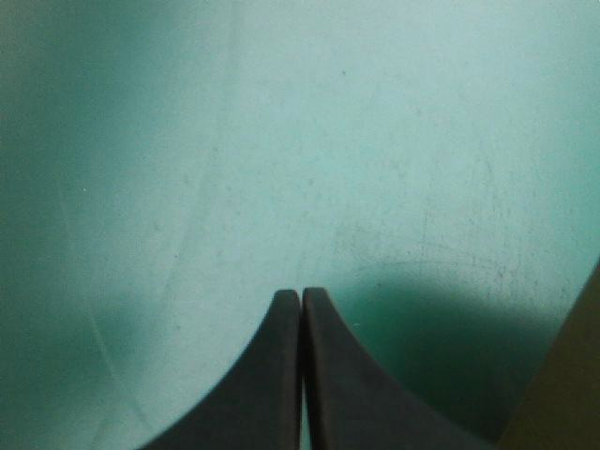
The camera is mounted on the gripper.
How far back from the lens is point (x=390, y=189)? Write numbers in words. -> three hundred thirty millimetres
How far back from the lens is point (x=447, y=158)? Write numbers in words. -> three hundred sixty-five millimetres
How far back from the lens is point (x=52, y=173)? Write numbers in words. -> two hundred twenty-eight millimetres
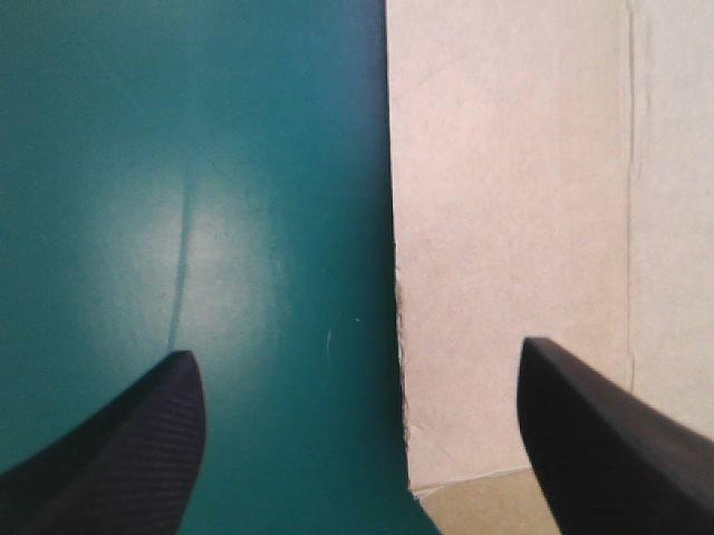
How far back from the lens is point (x=99, y=506)? Write numbers in words. -> seventy-six millimetres
How far back from the lens is point (x=540, y=210)? Write numbers in words. -> two hundred thirty-four millimetres
How far back from the lens is point (x=329, y=509)? Write numbers in words. -> two hundred fifty-eight millimetres
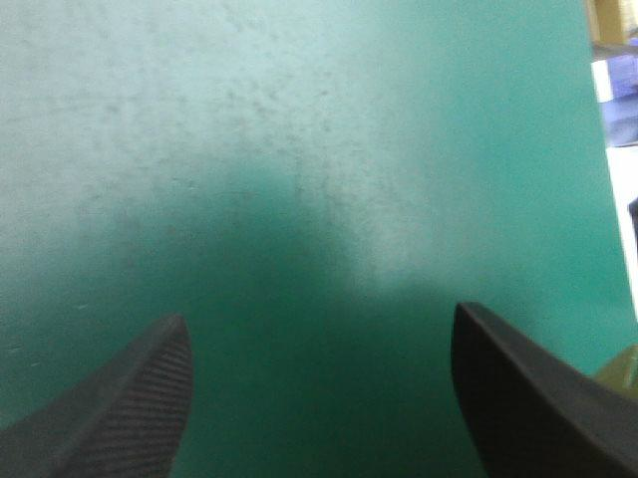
How far back from the lens is point (x=249, y=436)? Write numbers in words. -> two hundred seventy-nine millimetres
How far back from the lens is point (x=431, y=222)? Write numbers in words. -> four hundred thirty-five millimetres
How far back from the lens is point (x=159, y=95)? Write numbers in words. -> two hundred seventy-eight millimetres
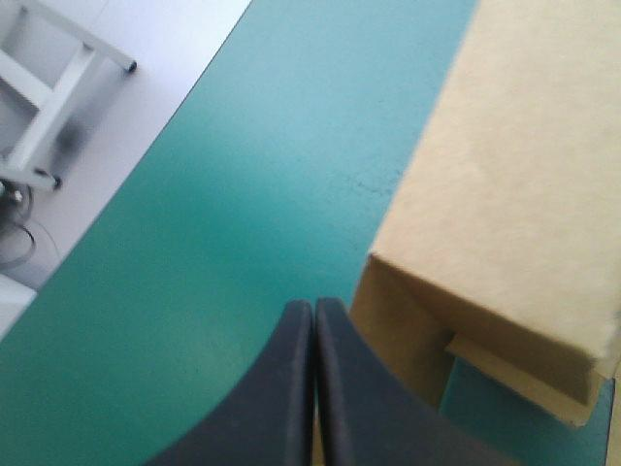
How far back from the lens is point (x=275, y=424)? Write numbers in words. -> sixty-eight millimetres
How far back from the lens is point (x=278, y=373)? Write numbers in words. -> eighty-three millimetres
How far back from the lens is point (x=21, y=221)? Write numbers in words. -> one thousand six hundred ninety-one millimetres
